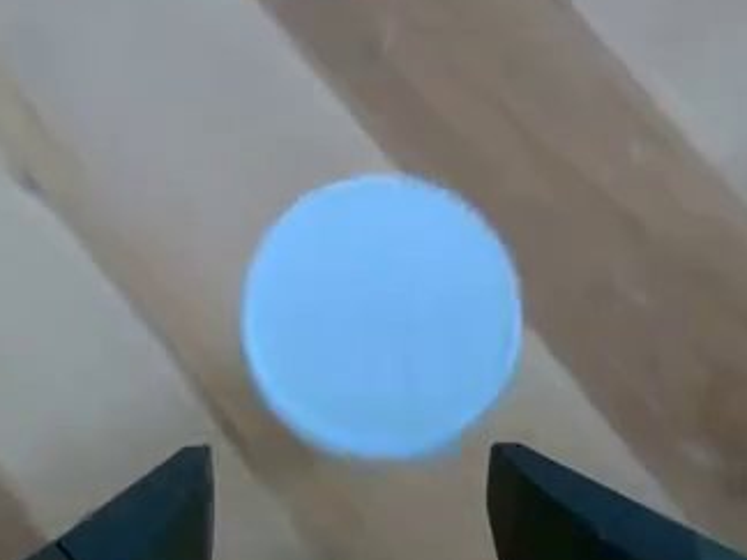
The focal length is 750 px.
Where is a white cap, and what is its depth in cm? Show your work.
Position in the image: (381, 314)
Edges: (381, 173), (381, 457)
Span in pixels = 457 − 173 = 284 px
Real span ≈ 2.8 cm
Depth = focal length × real span ÷ span in pixels = 750 × 2.8 ÷ 284 = 7.4 cm
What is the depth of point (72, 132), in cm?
13.3
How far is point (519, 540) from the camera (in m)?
0.094
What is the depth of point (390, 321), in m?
0.072
